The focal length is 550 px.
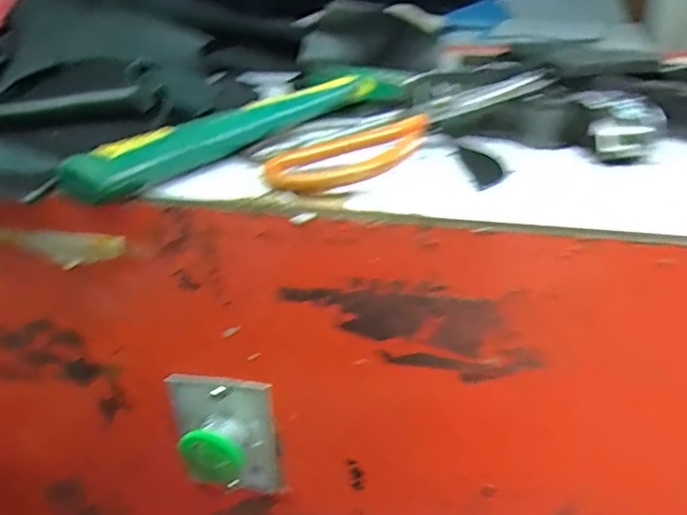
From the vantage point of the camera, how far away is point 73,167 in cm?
25.0

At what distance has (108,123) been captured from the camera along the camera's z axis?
1.112 ft

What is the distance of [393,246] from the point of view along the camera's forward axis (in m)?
0.252

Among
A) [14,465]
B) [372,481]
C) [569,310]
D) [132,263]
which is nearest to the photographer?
[569,310]

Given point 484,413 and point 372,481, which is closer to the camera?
point 484,413

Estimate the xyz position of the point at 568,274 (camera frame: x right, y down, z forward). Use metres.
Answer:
(0.099, 0.008, 0.243)

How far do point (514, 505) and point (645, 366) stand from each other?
11.9 centimetres

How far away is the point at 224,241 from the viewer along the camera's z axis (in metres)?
0.271

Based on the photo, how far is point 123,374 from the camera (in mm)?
322

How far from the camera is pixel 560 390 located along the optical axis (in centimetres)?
27.5

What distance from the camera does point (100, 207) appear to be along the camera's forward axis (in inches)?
10.38

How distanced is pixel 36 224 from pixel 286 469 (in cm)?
20.2

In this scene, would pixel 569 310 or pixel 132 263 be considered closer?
pixel 569 310

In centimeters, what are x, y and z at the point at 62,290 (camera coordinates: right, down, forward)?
(-15.7, 1.9, 30.5)

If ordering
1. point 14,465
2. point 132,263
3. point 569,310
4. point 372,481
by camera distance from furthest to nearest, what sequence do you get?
point 14,465
point 372,481
point 132,263
point 569,310

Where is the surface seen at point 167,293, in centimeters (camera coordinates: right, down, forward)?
(-9.4, 1.9, 29.2)

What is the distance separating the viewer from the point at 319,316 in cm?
28.1

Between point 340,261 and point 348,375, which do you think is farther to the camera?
point 348,375

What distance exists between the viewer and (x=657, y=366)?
259mm

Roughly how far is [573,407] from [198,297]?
20.2 cm

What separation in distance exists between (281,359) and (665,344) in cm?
19.0

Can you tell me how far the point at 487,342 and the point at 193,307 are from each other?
0.507 ft

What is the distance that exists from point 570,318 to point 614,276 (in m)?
0.027
